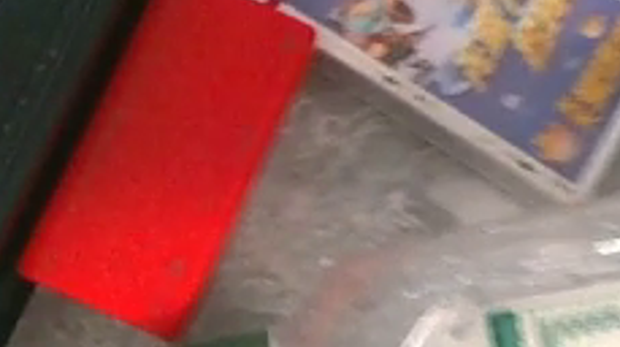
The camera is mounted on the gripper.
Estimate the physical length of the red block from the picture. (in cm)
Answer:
around 5.9 cm
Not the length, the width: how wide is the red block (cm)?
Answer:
around 2.9 cm
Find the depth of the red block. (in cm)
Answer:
around 17.9 cm
